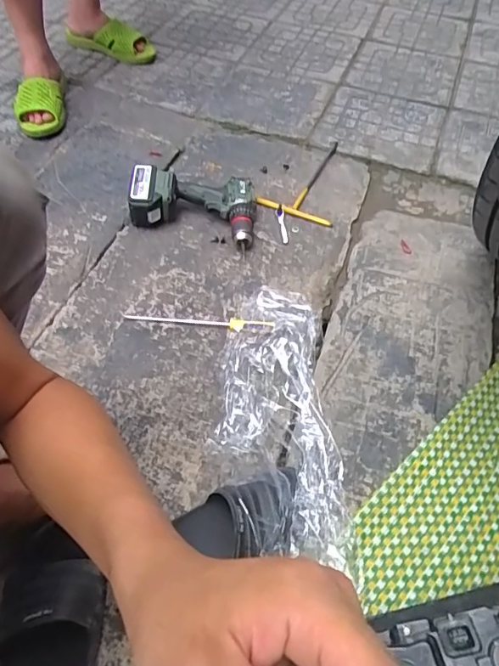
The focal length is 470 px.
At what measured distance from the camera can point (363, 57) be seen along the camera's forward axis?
1342 millimetres

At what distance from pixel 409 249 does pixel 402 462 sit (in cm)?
45.9

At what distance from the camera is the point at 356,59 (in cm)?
133.2

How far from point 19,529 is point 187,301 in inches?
17.16

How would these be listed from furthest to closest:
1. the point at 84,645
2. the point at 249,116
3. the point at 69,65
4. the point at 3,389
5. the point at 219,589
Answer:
the point at 69,65
the point at 249,116
the point at 84,645
the point at 3,389
the point at 219,589

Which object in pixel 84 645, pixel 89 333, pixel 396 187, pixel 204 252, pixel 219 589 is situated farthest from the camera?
pixel 396 187

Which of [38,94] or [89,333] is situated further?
[38,94]

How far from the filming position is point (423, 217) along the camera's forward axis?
101.5cm

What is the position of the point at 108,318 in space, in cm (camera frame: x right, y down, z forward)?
(-24.5, -2.6, 82.2)

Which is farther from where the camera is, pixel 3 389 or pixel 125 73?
pixel 125 73

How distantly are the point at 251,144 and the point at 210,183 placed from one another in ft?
0.603

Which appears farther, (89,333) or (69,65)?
(69,65)

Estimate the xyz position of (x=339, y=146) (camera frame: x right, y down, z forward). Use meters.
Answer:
(0.214, -0.444, 1.130)

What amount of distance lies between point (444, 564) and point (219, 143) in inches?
37.61

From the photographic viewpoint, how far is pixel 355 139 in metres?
1.143

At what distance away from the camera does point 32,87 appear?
1.087 meters

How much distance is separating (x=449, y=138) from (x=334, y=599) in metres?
1.206

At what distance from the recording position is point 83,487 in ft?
0.954

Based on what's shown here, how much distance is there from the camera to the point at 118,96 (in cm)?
121.3

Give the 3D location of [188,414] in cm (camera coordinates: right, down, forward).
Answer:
(-9.4, 12.5, 73.2)

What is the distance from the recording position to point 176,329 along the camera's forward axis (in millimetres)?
819

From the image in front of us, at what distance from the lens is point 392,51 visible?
53.77 inches

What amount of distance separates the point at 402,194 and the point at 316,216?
217 millimetres
